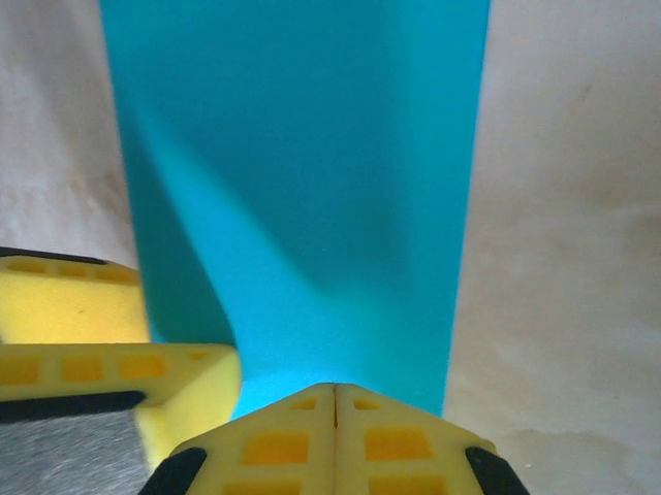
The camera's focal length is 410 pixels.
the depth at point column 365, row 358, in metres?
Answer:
It's about 0.096 metres away.
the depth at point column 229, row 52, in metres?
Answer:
It's about 0.093 metres away.
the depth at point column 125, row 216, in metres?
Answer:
It's about 0.159 metres away.
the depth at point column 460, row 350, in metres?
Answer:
It's about 0.083 metres away.
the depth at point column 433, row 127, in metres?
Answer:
It's about 0.074 metres away.
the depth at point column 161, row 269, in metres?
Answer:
It's about 0.125 metres away.
